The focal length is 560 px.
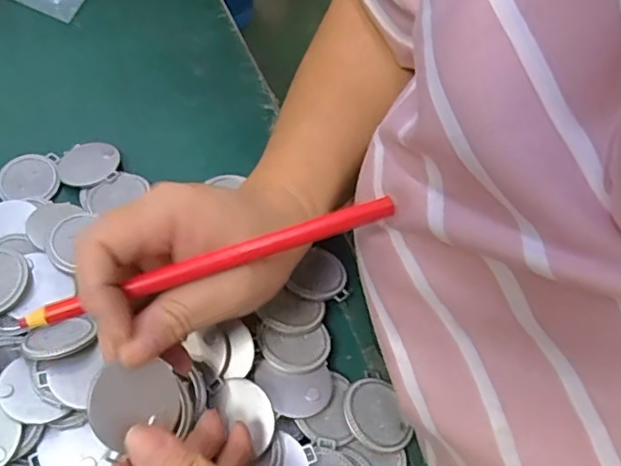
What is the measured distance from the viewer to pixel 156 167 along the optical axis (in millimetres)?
358

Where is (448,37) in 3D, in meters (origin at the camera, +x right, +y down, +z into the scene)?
(0.045, -0.067, 0.211)

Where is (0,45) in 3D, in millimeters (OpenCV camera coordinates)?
(-227, -138, 383)

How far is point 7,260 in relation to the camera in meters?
0.279

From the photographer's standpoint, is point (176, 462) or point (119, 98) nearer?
point (176, 462)

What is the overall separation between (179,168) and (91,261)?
0.165 m

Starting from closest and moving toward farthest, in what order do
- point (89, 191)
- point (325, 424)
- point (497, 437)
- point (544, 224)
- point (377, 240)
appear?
point (544, 224), point (497, 437), point (377, 240), point (325, 424), point (89, 191)

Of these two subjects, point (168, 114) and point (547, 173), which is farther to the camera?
point (168, 114)

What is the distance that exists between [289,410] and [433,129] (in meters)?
0.155

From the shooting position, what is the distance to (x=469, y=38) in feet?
0.673

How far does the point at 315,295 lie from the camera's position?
326 mm

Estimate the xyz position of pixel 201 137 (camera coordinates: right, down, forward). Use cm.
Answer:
(-7.6, -6.5, 37.7)

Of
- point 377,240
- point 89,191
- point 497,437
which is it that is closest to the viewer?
point 497,437

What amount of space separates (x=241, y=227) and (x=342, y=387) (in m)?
0.123

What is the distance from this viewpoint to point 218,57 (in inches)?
16.34

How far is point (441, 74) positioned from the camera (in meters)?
0.211

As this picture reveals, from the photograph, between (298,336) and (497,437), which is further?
(298,336)

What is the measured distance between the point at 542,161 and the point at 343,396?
16.6 cm

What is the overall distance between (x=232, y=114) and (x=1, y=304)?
0.202 meters

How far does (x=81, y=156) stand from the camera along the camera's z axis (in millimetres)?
349

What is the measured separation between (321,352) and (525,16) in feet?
0.608

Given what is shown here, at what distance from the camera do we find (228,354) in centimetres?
28.5

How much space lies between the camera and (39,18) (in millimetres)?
405
